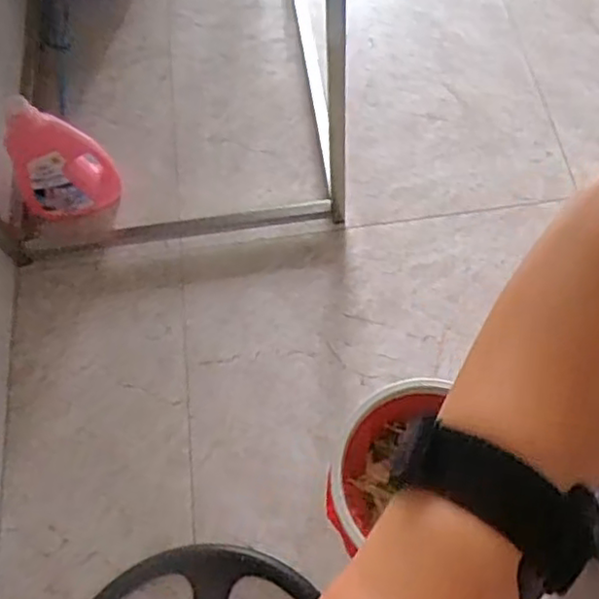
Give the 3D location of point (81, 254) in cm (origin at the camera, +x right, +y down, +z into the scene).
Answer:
(-43.6, -9.0, 135.6)

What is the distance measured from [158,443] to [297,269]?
41.1 cm

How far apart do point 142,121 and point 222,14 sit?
0.365 m

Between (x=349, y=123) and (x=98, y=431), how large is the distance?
790 mm

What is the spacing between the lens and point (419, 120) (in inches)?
57.06

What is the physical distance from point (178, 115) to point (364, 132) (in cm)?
43.1

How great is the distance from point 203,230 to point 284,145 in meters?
0.284

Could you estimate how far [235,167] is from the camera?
1476 millimetres

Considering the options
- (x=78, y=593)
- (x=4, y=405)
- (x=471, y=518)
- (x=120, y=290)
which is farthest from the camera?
(x=120, y=290)

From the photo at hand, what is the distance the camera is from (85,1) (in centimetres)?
161.0

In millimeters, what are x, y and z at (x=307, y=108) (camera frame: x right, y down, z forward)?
(18, -421, 1482)

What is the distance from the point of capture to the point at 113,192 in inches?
52.66

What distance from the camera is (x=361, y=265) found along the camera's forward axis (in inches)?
50.97

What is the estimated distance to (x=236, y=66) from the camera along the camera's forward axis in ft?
5.510

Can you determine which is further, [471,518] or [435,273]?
[435,273]

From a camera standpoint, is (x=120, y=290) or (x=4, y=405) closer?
(x=4, y=405)

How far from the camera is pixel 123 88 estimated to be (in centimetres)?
153.5

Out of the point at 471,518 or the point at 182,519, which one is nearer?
the point at 471,518

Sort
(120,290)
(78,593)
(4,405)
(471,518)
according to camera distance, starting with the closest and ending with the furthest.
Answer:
(471,518)
(78,593)
(4,405)
(120,290)

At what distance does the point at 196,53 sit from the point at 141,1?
0.183 metres

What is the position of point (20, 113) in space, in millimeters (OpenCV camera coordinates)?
(-489, -327, 1190)

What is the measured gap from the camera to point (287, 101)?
1.494 metres

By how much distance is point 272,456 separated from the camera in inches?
44.76
